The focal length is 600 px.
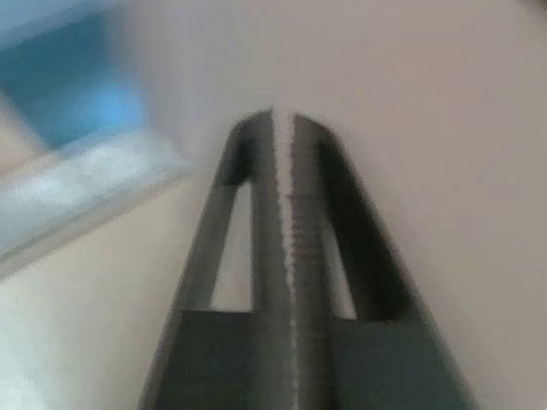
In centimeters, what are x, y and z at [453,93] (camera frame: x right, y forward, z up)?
(11.2, 38.4, 7.0)

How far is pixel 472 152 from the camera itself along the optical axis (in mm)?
389

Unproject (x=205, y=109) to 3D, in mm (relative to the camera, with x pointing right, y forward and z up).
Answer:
(-112, 947, 153)

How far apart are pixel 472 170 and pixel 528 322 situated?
10.2 cm

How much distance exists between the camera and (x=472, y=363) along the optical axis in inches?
19.15

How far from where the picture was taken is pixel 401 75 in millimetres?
429

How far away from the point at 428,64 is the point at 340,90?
130 millimetres

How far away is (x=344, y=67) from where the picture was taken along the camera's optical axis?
0.499 metres

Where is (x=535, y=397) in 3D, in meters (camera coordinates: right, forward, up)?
(0.173, 0.424, -0.128)

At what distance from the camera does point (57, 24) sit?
1953 mm

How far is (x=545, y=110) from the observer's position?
0.321 meters

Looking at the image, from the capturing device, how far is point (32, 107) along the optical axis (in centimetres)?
163.4

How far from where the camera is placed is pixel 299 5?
1.751 ft

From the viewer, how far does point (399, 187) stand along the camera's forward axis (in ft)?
1.586

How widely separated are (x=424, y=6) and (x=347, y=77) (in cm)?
12.5
